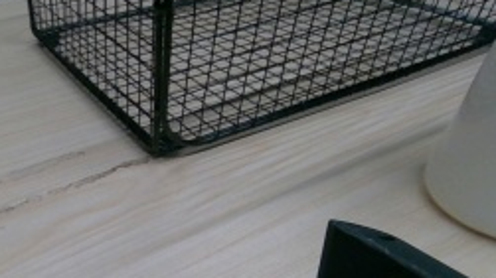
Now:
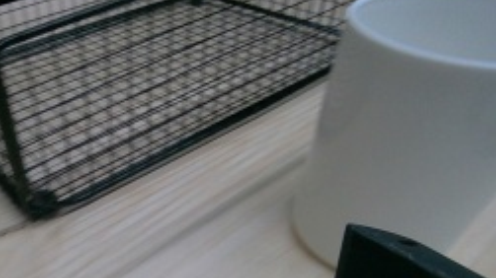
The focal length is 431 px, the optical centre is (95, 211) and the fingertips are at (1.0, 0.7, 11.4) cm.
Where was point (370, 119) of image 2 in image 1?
out of view
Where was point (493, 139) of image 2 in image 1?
out of view
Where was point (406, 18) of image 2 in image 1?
out of view
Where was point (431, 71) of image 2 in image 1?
out of view
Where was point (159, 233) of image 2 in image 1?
[282, 180]
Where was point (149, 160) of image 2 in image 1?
[270, 116]
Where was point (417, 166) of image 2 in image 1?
out of view
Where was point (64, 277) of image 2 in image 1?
[189, 206]
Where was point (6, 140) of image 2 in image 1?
[157, 75]
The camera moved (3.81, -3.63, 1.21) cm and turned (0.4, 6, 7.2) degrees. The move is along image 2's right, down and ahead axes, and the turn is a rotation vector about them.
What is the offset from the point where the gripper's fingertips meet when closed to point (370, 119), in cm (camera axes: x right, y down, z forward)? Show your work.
Same point in image 1: out of view, so can't triangulate
Estimated depth ≈ 14.6 cm
Right of the camera = (x - centre x) × depth / focal length = (370 - 95) × 14.6 / 431 = 9.3 cm
Down from the camera = (y - centre y) × depth / focal length = (119 - 211) × 14.6 / 431 = -3.1 cm
Offset = (right, down, depth) - fingertips = (9.3, -3.1, 14.6) - (1.0, 0.7, 11.4) = (8.3, -3.8, 3.2) cm
Between the fingers? no
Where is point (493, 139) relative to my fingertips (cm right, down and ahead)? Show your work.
Same point in image 1: out of view, so can't triangulate
Estimated depth ≈ 13.0 cm
Right of the camera = (x - centre x) × depth / focal length = (493 - 95) × 13.0 / 431 = 12.0 cm
Down from the camera = (y - centre y) × depth / focal length = (139 - 211) × 13.0 / 431 = -2.2 cm
Offset = (right, down, depth) - fingertips = (12.0, -2.2, 13.0) - (1.0, 0.7, 11.4) = (11.0, -2.9, 1.6) cm
Between the fingers? no
